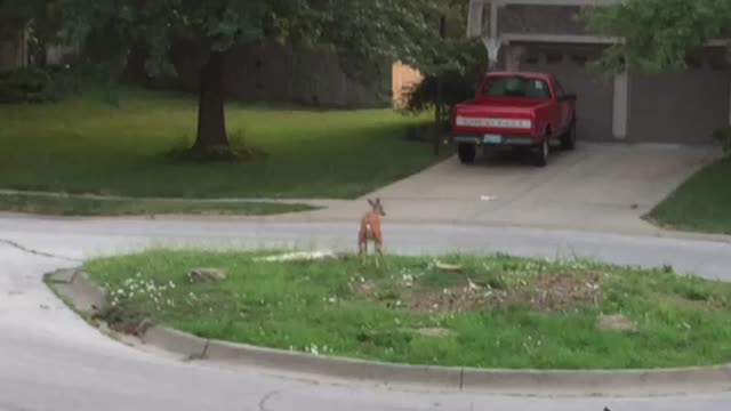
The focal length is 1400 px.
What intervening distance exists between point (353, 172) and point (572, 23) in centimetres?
771

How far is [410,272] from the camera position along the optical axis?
12922 mm

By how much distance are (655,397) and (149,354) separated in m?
3.73

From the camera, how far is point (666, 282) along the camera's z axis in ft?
42.6

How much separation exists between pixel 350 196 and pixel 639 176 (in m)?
6.68

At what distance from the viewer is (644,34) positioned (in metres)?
24.3

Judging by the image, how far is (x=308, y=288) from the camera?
12.1m

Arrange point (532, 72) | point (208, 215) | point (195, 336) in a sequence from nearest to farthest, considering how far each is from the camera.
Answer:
point (195, 336)
point (208, 215)
point (532, 72)

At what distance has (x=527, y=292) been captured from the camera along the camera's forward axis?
1174cm

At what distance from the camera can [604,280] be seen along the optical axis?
1256 cm

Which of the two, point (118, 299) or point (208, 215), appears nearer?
point (118, 299)

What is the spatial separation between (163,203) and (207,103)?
6.42 meters

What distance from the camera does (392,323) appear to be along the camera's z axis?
10625 millimetres

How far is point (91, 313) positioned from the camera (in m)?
12.1

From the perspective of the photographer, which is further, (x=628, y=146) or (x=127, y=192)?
(x=628, y=146)

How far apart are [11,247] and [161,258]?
3603 millimetres

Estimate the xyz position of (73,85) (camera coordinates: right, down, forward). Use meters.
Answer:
(-5.80, -2.39, 27.78)

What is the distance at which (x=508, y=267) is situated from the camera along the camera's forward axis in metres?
13.2

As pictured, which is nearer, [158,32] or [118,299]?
[118,299]

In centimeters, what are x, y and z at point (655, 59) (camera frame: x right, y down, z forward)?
(496, -250, 2397)

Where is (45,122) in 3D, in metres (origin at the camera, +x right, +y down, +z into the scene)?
(-9.00, -2.33, 39.28)

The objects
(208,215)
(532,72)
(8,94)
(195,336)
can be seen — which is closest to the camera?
(195,336)

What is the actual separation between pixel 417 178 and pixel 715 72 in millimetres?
9180
